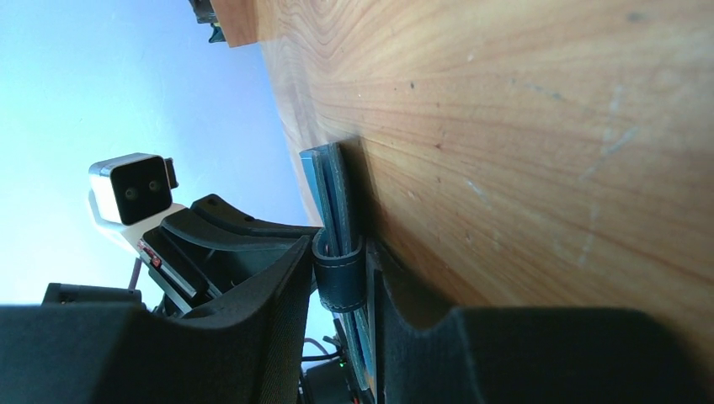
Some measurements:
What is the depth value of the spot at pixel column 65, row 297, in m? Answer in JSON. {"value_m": 0.241}
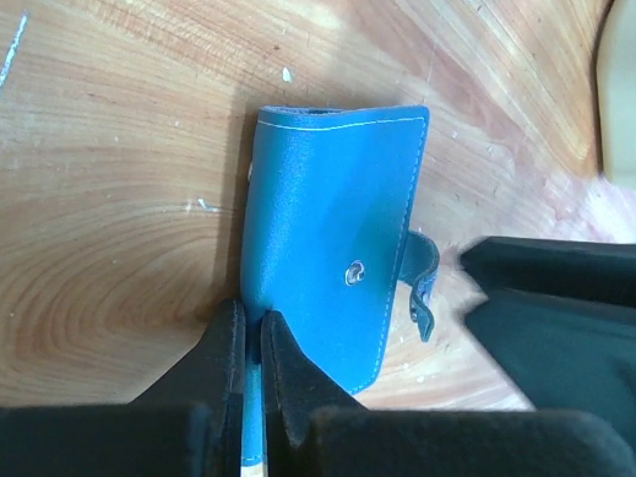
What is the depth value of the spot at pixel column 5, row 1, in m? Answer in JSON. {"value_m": 0.083}
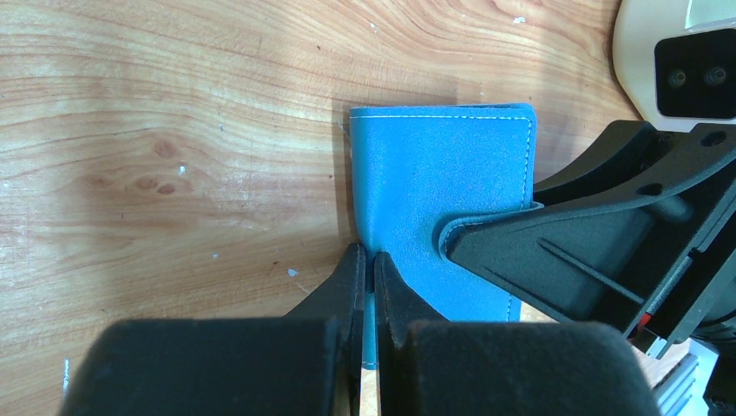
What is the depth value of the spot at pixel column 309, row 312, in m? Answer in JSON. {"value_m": 0.084}
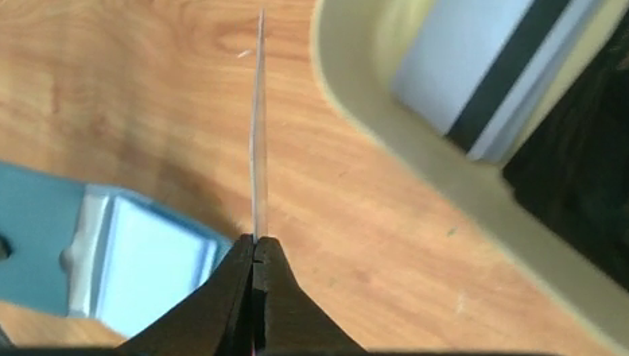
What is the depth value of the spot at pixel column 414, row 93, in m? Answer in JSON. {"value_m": 0.243}
